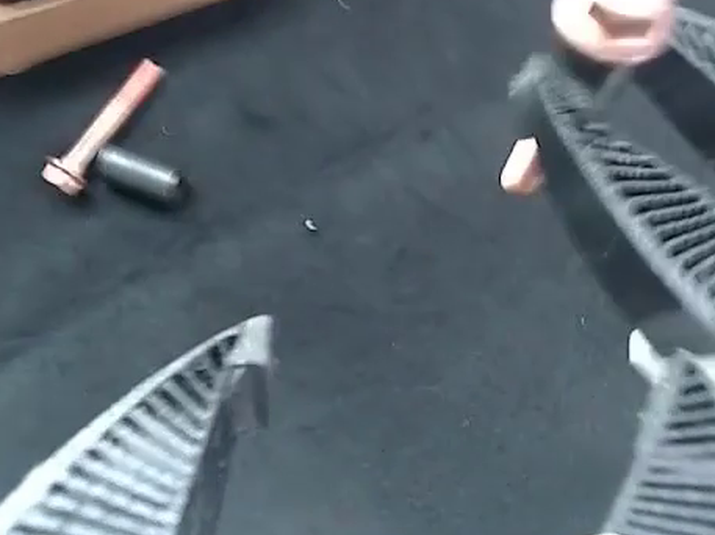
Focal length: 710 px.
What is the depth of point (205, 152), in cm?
33.5
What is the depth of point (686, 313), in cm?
12.1
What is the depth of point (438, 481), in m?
0.296
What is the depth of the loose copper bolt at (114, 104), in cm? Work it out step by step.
True span ≈ 7.5 cm
Edges: (56, 186), (146, 60)
Apparent span = √((146 − 56)² + (186 − 60)²) = 155 px
Distance from the camera = focal length × true span ÷ apparent span = 710 × 7.5 ÷ 155 = 34.4 cm
